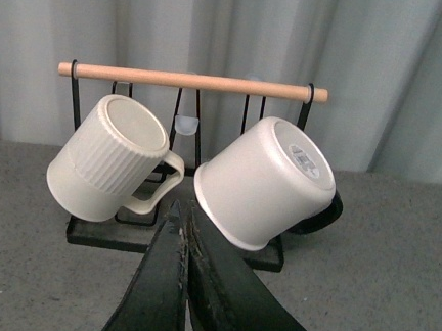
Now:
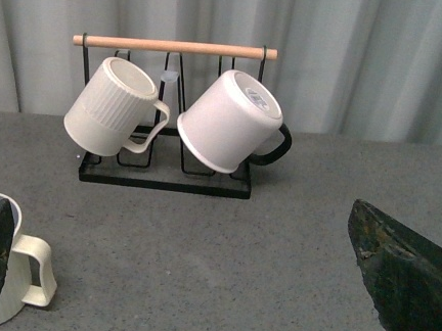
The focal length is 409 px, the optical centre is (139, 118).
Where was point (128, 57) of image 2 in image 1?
[130, 91]
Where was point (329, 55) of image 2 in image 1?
[377, 82]
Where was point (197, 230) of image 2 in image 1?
hidden
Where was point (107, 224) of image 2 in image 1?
[102, 312]
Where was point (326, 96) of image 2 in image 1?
[368, 129]
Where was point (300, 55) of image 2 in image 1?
[338, 80]
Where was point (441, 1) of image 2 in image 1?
out of view
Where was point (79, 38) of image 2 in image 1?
[66, 66]
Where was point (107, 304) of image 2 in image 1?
out of view
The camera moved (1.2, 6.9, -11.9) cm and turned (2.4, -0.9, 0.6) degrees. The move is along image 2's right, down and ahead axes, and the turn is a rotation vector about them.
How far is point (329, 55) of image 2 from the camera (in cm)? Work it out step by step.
In image 1: (377, 82)
Lens distortion: small
With the camera's turn undone = (377, 82) rotated by (-2.4, 0.9, -0.6) degrees = (385, 96)
Disparity in x = 385 - 329 = 56 px
Pixels from centre = 385 - 139 = 246 px
Depth = (focal length × move right - pixels from centre × move ahead) / disparity = (409 × 1.2 - 246 × (-11.9)) / 56 = (490.8 - (-2927.4)) / 56 = 3418.2 / 56 = 61.0 cm
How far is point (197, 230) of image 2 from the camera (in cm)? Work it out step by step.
In image 1: hidden, so can't triangulate
Depth ≈ 47.5 cm
